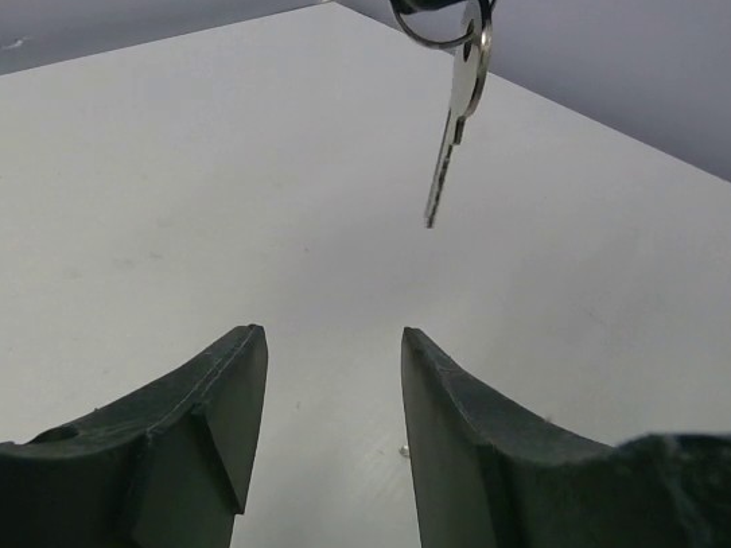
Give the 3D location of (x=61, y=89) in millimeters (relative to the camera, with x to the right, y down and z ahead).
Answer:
(-257, -156, 433)

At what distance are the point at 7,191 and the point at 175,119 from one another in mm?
144

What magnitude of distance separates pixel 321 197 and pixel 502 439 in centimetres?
33.1

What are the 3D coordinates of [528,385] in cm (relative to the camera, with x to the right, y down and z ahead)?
(9.1, 6.3, 29.8)

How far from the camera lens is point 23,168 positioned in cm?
35.1

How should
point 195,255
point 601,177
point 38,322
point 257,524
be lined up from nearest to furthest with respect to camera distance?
point 257,524 < point 38,322 < point 195,255 < point 601,177

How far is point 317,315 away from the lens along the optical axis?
1.005ft

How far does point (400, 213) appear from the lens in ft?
1.288

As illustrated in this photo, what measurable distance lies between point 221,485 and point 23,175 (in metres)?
0.335

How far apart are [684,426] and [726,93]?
1.387 ft

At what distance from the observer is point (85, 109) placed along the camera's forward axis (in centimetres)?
41.7

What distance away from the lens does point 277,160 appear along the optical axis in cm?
41.2

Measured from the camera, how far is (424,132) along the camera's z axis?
48.7cm

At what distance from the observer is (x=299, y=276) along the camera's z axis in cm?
32.7

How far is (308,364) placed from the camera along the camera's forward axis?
0.921 ft

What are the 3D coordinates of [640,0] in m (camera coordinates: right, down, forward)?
(0.291, -0.289, 0.564)

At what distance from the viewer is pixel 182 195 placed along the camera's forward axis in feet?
1.184

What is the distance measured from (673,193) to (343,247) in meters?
0.333

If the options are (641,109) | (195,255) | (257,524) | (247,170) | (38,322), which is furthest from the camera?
(641,109)

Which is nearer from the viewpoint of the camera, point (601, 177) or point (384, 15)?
point (601, 177)

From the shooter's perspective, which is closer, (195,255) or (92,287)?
(92,287)

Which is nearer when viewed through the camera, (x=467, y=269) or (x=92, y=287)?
(x=92, y=287)

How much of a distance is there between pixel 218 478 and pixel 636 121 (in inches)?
26.04
